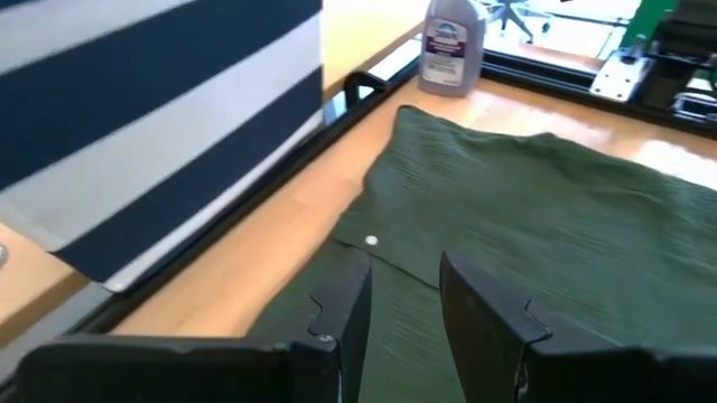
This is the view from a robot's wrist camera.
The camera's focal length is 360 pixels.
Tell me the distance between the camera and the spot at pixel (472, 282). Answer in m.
0.080 meters
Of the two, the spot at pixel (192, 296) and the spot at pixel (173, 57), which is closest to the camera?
the spot at pixel (173, 57)
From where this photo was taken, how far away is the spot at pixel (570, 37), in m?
2.531 meters
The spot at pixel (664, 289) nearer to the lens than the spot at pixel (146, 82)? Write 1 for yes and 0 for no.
0
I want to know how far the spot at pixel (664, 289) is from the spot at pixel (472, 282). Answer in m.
0.384 meters
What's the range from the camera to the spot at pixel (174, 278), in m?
0.391 meters
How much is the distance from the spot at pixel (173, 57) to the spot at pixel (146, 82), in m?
0.028 meters
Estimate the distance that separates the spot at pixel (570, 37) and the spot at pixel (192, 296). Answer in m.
3.001 meters
